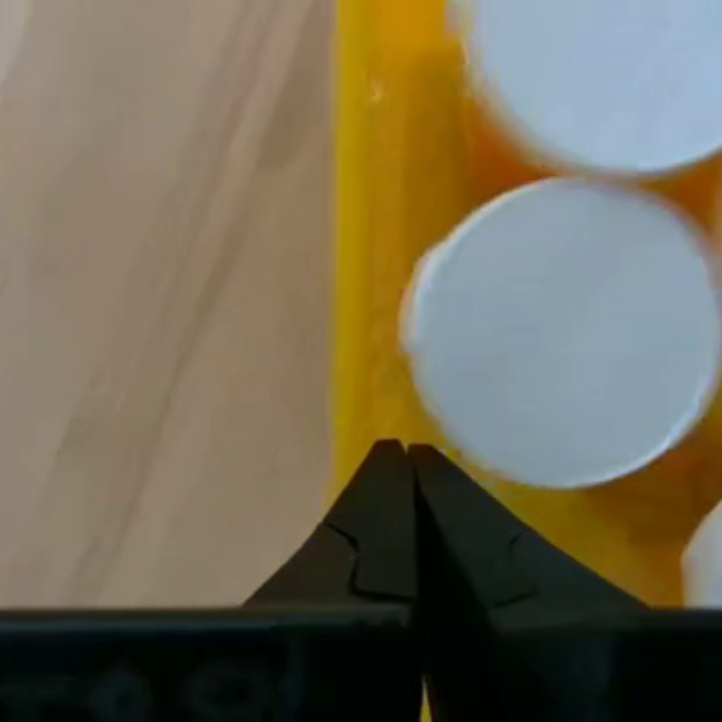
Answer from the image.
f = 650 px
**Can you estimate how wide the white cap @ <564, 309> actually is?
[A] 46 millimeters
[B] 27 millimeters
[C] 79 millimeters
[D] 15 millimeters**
[A] 46 millimeters

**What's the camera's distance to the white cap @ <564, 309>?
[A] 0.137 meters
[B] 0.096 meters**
[B] 0.096 meters

